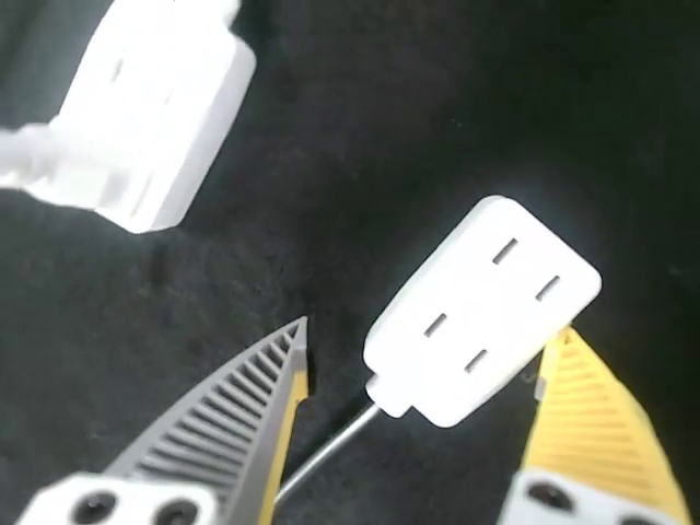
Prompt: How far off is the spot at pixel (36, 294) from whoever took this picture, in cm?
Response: I'd say 13.6 centimeters.

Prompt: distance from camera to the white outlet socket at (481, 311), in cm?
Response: Somewhere near 11.1 centimeters.

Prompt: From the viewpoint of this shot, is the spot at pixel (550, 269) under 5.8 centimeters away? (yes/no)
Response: No.

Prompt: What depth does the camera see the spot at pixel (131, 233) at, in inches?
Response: 5.2 inches, roughly.

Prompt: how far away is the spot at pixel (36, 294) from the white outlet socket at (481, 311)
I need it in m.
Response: 0.117 meters

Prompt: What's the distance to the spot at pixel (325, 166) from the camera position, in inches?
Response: About 4.9 inches.

